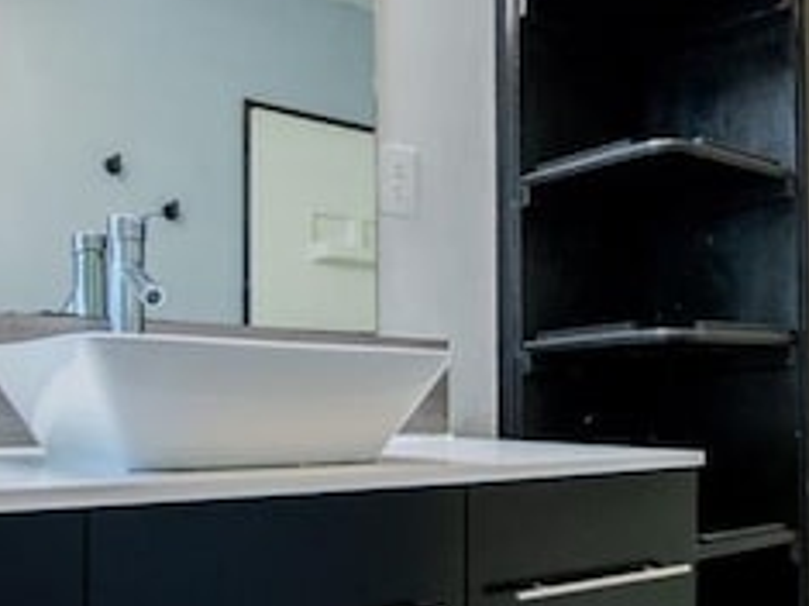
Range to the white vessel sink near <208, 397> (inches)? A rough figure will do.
Approximately 41 inches.

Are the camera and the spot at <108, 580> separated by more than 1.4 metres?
no

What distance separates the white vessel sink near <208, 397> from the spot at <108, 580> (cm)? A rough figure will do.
The distance is about 19 centimetres.

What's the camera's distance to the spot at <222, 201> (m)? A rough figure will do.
Estimated at 1.54 metres.

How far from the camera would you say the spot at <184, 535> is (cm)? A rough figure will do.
About 99 centimetres from the camera.

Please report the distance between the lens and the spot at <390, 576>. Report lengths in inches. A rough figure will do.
Looks like 44 inches.

